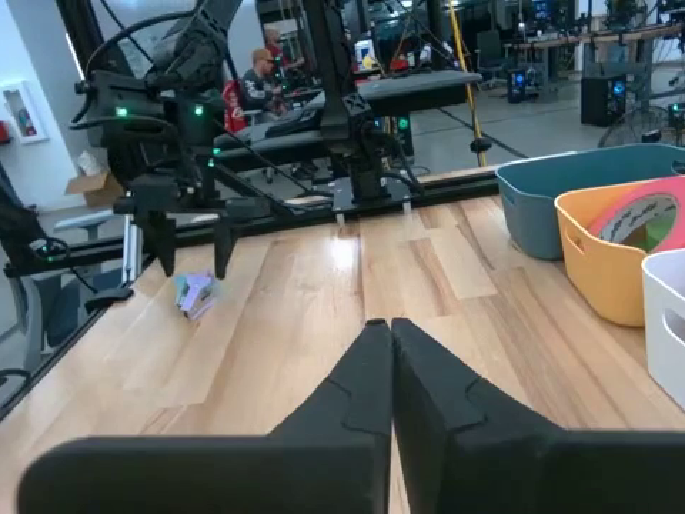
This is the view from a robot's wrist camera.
what's the real distance the surface at (604, 206) to the surface at (59, 129)
441.4 cm.
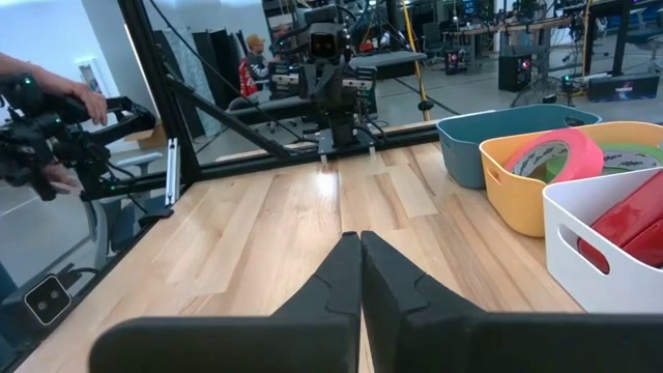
what's the real distance the surface at (450, 219) to the surface at (294, 226)
22.0 cm.
